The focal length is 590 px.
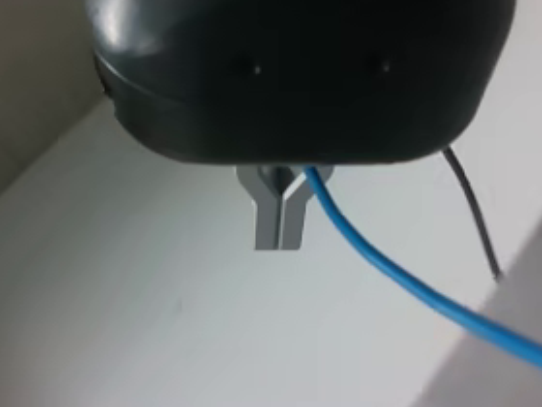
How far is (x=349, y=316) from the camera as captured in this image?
1121 millimetres

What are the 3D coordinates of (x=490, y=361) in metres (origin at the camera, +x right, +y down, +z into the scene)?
(0.082, 0.060, 0.227)

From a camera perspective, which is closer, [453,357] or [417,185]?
[453,357]

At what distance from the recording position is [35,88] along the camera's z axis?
210.5cm

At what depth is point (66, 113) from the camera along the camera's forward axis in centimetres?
221.1

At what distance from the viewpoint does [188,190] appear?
1.614 meters

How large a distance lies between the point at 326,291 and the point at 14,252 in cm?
109.4

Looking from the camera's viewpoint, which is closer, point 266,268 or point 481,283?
point 481,283

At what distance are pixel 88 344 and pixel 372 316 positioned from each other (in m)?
0.683

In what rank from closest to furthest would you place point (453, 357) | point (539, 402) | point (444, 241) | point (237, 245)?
point (539, 402)
point (453, 357)
point (444, 241)
point (237, 245)

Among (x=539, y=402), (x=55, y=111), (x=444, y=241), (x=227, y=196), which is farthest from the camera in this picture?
(x=55, y=111)

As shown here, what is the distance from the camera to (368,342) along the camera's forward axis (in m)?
1.071

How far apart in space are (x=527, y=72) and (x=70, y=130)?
160.6 centimetres

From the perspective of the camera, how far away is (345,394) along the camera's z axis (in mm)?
1024

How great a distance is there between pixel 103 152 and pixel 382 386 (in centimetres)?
133.8

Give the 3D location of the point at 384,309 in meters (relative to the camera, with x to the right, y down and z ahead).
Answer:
(0.209, 0.196, 1.103)

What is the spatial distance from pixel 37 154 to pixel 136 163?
566 millimetres

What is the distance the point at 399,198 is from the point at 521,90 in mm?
338

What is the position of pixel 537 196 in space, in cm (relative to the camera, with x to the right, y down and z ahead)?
(46.7, -1.1, 107.4)

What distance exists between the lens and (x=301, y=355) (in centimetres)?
110.7

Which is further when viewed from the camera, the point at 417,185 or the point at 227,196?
the point at 227,196

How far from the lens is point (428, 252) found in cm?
114.5

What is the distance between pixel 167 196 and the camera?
1.641 metres
